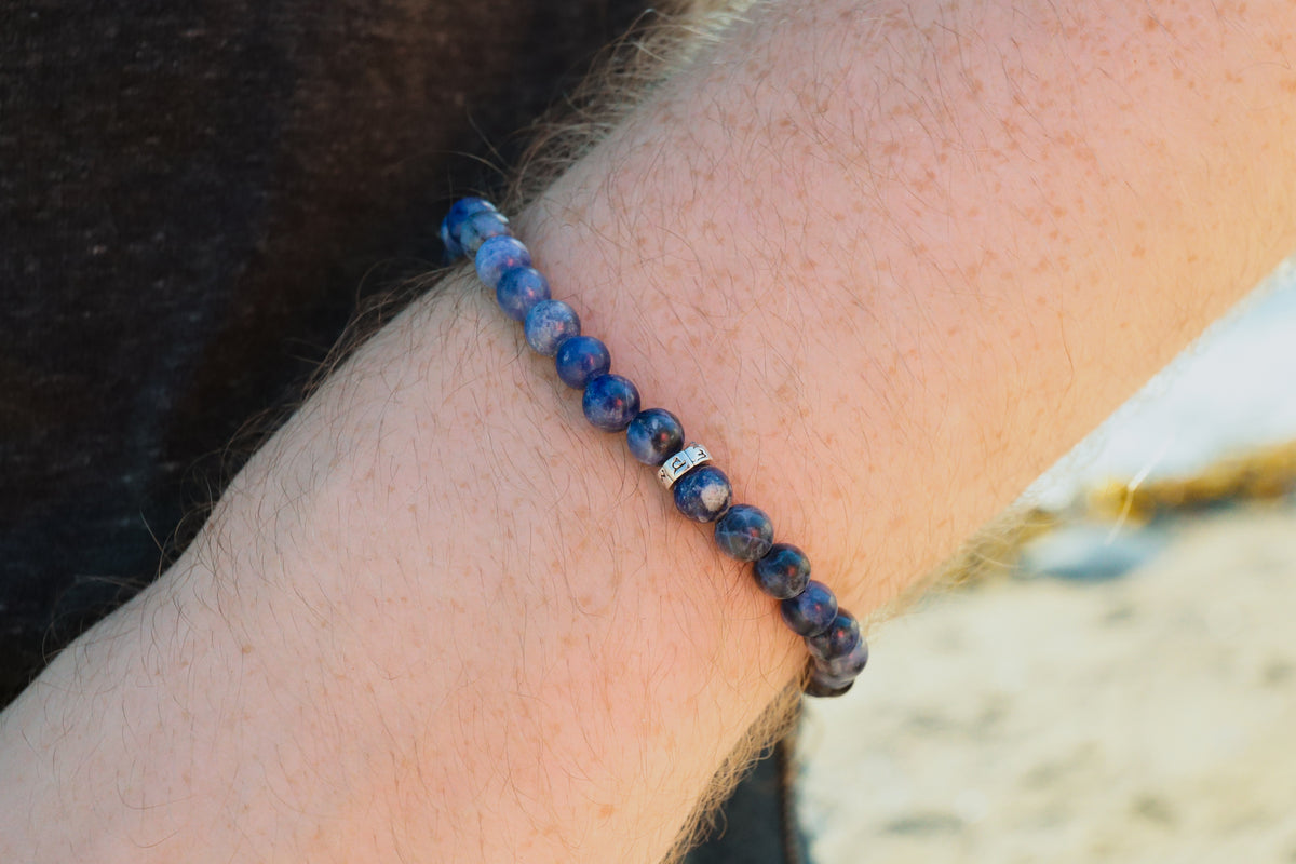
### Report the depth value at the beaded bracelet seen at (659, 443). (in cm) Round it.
15 centimetres

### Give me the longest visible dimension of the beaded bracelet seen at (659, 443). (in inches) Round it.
3 inches

